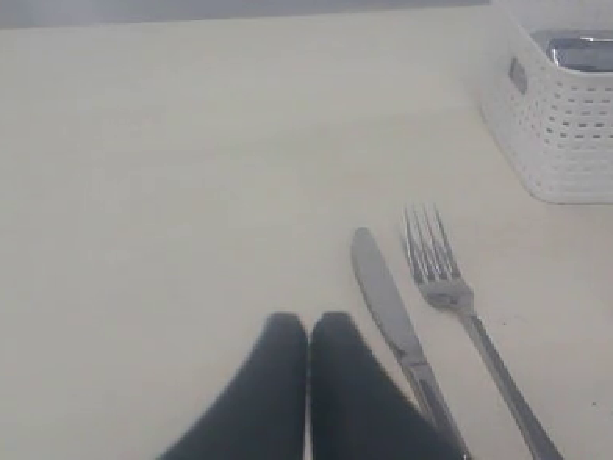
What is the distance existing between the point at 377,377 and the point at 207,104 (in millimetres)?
481

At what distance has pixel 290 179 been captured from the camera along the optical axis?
480 millimetres

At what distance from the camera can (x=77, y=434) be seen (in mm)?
328

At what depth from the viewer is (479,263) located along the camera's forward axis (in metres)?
0.418

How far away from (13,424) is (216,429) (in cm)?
28.2

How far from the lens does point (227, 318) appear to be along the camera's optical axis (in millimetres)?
380

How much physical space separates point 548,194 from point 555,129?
4.5 cm

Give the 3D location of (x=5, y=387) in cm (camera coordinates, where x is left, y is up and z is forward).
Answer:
(13.2, -6.9, 34.8)

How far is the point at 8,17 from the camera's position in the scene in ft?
2.326

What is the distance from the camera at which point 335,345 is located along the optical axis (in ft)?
0.360

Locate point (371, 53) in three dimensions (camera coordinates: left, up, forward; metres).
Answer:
(-0.054, 0.147, 0.634)

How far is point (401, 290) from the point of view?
0.399 m

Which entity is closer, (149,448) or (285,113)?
(149,448)

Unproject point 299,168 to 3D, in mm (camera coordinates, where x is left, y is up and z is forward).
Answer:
(4, 40, 490)

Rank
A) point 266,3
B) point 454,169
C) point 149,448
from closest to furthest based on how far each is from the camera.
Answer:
point 149,448
point 454,169
point 266,3

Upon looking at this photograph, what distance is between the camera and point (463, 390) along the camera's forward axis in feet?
1.137

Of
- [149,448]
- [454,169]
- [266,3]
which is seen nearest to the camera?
[149,448]

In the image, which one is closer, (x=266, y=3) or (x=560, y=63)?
(x=560, y=63)

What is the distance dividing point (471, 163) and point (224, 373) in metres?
0.233

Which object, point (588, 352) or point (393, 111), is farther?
point (393, 111)

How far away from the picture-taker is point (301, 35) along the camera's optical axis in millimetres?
664

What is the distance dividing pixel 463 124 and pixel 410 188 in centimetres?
9.6

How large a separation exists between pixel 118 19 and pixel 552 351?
0.535 m
